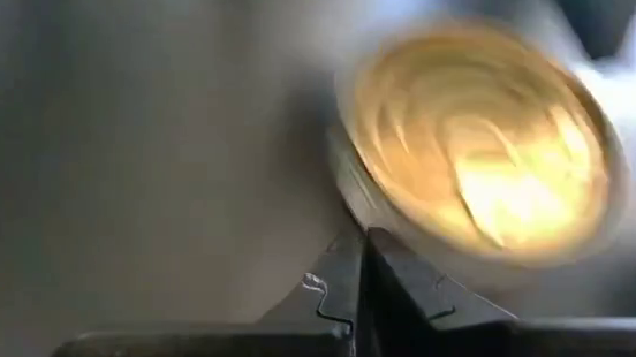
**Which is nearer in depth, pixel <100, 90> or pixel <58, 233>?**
pixel <58, 233>

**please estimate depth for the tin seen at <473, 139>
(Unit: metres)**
~0.124m

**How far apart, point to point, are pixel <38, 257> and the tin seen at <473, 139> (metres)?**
~0.152m

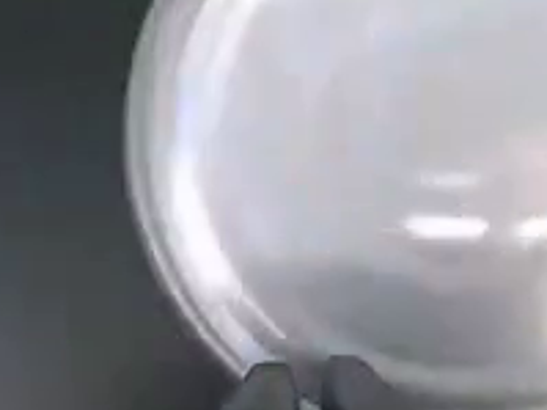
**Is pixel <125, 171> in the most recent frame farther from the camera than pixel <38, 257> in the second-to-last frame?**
yes

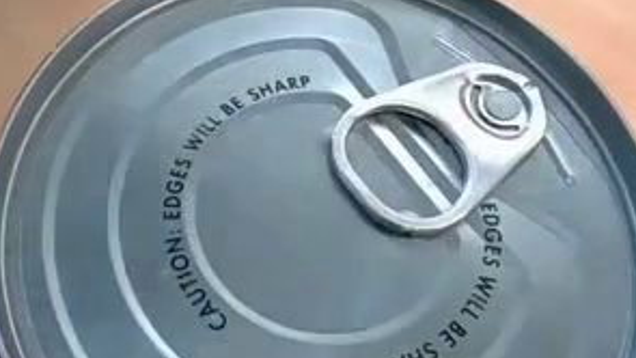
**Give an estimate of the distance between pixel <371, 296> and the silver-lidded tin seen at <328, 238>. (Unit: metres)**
~0.009m

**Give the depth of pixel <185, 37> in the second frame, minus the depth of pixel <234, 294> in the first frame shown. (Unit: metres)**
0.045m

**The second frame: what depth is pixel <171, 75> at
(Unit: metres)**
~0.170m

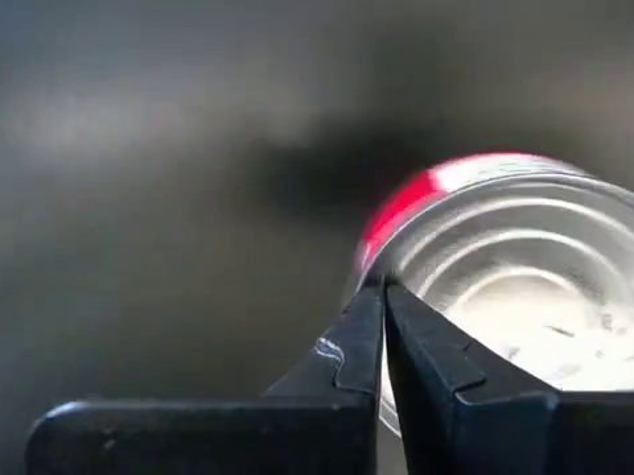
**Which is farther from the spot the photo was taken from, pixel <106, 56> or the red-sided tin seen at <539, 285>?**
pixel <106, 56>

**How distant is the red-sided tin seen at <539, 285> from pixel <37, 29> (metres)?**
~0.154m

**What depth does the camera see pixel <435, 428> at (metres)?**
~0.064m

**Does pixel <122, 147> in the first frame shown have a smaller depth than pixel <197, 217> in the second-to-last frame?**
no

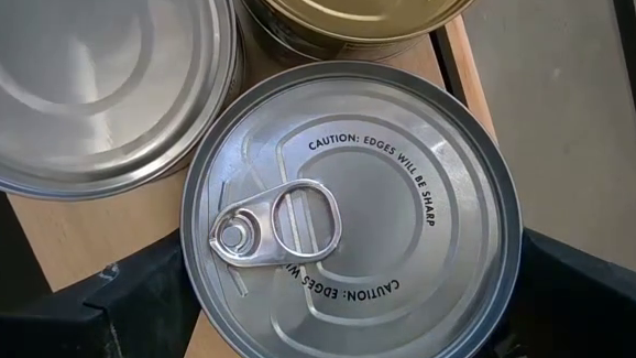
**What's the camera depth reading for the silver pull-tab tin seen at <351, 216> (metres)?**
~0.089m

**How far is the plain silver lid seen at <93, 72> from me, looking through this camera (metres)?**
~0.089m

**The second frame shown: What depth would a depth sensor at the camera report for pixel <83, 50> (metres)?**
~0.172m

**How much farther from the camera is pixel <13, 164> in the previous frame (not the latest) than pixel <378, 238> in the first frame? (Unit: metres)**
0.051m

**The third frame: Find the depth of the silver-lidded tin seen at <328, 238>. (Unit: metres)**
~0.088m

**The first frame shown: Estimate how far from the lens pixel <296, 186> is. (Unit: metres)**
~0.149m

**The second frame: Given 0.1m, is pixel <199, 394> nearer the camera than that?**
no

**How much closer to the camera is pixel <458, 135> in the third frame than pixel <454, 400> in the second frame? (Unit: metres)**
0.056m

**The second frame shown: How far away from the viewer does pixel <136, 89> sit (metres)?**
~0.170m

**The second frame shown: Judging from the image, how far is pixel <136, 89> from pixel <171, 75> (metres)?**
~0.007m

